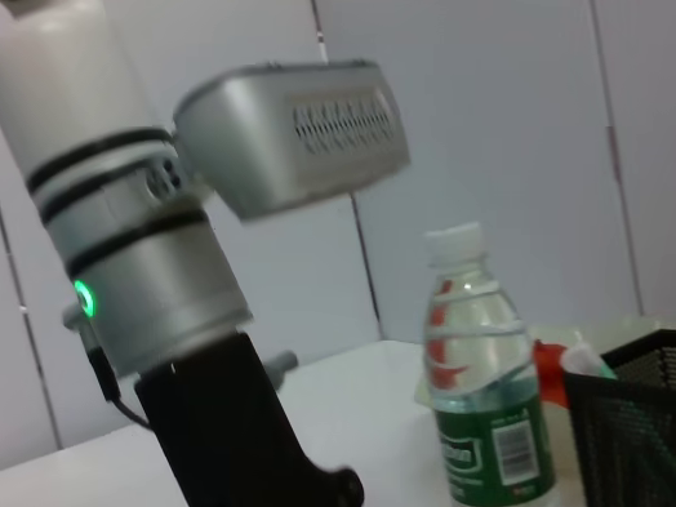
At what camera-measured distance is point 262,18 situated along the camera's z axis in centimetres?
93.0

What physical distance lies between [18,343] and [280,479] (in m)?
0.618

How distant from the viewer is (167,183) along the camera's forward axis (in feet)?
0.975

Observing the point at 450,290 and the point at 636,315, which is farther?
the point at 636,315

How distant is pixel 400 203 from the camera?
906 mm

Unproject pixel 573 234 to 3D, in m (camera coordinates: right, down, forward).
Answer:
(0.208, -0.017, 0.696)

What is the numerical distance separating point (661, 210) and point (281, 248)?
46.1 cm

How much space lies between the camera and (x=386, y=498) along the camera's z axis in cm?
52.7

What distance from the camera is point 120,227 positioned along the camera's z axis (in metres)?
0.295

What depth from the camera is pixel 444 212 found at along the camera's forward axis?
2.757 feet

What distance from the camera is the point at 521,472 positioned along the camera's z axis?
1.361ft

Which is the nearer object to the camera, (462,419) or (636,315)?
(462,419)

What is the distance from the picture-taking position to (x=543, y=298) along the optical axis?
2.446ft

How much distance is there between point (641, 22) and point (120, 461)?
587 mm

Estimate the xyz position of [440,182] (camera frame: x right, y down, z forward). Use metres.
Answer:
(0.109, -0.076, 0.835)

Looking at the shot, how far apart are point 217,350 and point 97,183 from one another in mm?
77

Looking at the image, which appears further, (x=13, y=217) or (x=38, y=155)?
(x=13, y=217)

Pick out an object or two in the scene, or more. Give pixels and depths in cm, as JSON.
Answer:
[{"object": "bottle", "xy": [488, 407], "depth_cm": 41.1}]
